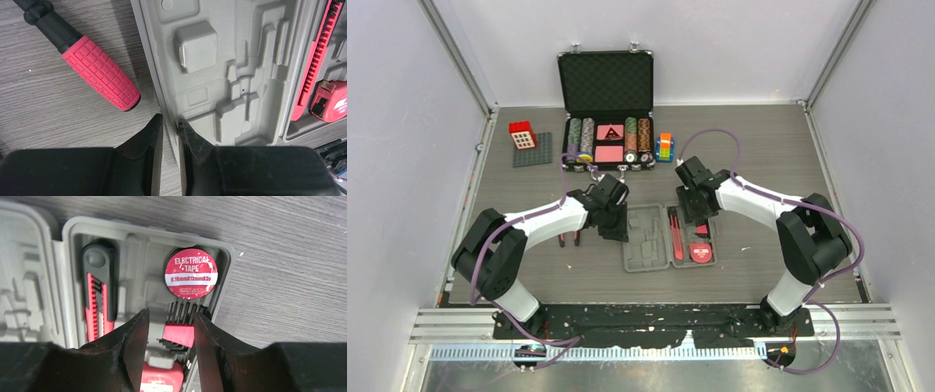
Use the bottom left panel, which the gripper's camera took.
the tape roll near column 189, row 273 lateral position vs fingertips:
1.5 cm right
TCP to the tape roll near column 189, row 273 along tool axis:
1.8 cm
